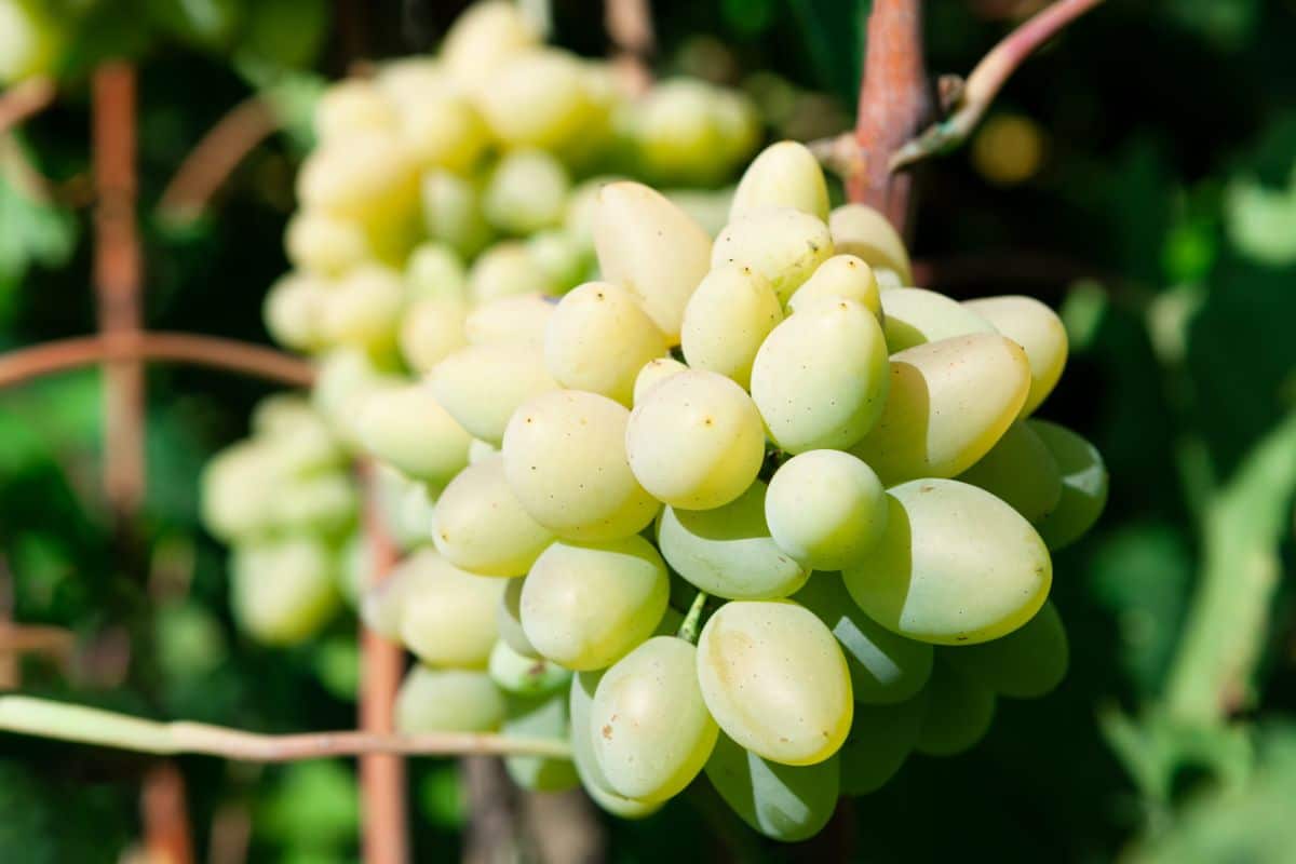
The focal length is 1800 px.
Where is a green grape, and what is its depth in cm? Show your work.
Location: (952, 565)
Edge pixels: (845, 570), (1050, 567)
Size in pixels = √((1050 − 845)² + (570 − 567)²) = 205 px
Physical size ≈ 2.8 cm
Distance = focal length × physical size / size in pixels = 1800 × 2.8 / 205 = 24.6 cm
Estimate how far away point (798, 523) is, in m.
0.24
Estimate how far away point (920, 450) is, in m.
0.26
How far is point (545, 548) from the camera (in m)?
0.27
